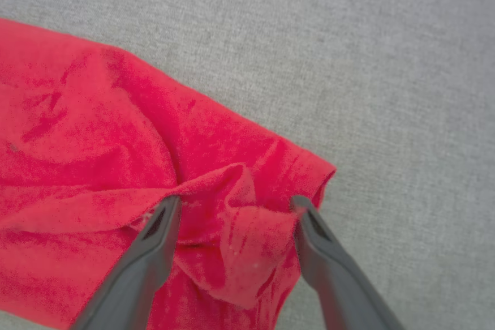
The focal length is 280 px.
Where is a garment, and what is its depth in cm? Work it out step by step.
Position in the image: (39, 145)
Edges: (19, 316), (117, 47)
Size in the image = √((117 - 19)² + (316 - 47)²) = 286 px
Real size ≈ 14.2 cm
Depth = focal length · real size / size in the image = 280 · 14.2 / 286 = 13.9 cm
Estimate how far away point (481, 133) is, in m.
0.151
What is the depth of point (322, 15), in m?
0.154
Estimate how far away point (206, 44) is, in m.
0.148
